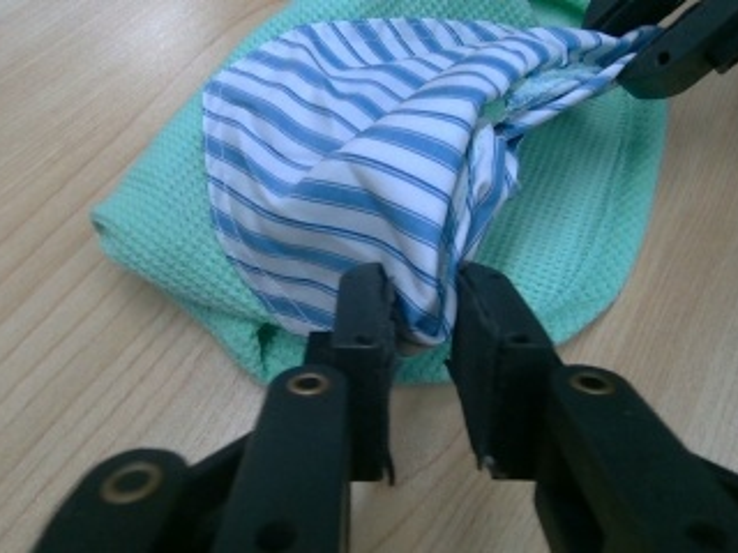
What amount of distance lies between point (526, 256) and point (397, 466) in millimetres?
70

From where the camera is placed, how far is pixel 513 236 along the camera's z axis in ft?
0.50

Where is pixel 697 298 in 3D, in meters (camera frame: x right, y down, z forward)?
(0.096, 0.006, 0.145)

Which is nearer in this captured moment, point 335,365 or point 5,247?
point 335,365

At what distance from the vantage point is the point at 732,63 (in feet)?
0.41

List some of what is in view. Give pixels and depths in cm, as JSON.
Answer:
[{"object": "green cloth", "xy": [582, 197], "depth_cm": 15.9}, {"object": "striped fabric", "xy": [363, 148], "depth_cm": 9.4}]

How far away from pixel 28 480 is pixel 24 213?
3.19 inches

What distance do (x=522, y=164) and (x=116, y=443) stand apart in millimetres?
142

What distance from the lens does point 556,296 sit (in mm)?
143

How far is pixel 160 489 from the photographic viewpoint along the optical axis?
0.183 feet

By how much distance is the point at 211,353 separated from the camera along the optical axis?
136 millimetres

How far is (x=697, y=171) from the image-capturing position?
0.17 metres

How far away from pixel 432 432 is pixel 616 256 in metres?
0.07

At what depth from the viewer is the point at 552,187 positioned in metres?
0.16

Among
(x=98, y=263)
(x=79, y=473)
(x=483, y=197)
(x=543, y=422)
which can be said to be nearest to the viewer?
(x=543, y=422)

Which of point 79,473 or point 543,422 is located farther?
point 79,473

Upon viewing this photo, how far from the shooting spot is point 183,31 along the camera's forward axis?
0.19 meters

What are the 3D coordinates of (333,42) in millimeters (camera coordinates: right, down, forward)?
(-10, -69, 146)
